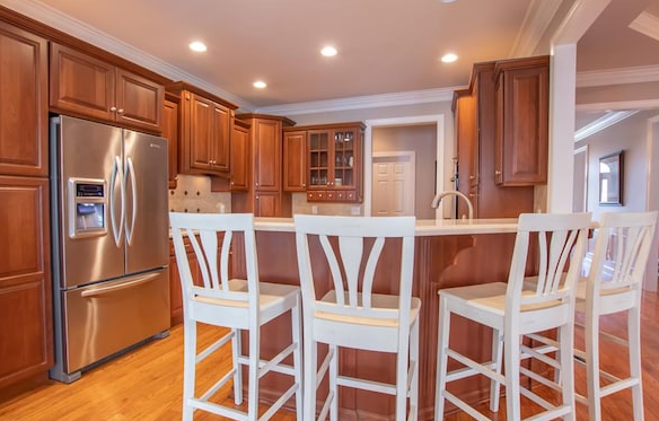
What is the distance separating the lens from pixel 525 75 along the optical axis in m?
2.51

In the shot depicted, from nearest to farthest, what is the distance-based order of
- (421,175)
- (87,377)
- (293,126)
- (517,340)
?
(517,340), (87,377), (293,126), (421,175)

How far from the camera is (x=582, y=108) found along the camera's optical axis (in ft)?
11.7

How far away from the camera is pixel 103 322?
2.35 m

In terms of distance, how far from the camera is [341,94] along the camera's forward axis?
4594 mm

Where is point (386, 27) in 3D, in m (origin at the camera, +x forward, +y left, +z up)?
(2.81, -0.46, 1.48)

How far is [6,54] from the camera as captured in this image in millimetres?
1907

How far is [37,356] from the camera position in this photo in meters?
2.06

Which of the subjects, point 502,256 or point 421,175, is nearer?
point 502,256

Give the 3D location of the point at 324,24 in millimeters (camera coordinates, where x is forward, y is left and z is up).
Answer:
(2749, 41, 1483)

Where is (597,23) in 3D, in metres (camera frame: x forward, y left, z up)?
(2.61, -2.00, 1.40)

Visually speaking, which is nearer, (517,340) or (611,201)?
(517,340)

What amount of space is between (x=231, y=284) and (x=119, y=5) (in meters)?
2.26

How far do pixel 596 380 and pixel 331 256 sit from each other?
139 centimetres

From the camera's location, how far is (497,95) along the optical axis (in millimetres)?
2751

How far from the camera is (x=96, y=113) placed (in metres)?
2.34

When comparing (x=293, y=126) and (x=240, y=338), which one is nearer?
(x=240, y=338)

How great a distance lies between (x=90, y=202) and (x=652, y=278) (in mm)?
6161

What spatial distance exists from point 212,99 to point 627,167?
5.68 m

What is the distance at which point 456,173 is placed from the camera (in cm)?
388

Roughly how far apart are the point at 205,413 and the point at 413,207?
16.0ft

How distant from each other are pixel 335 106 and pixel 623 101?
3216 mm

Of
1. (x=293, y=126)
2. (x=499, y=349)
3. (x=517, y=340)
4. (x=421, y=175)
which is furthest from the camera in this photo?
(x=421, y=175)
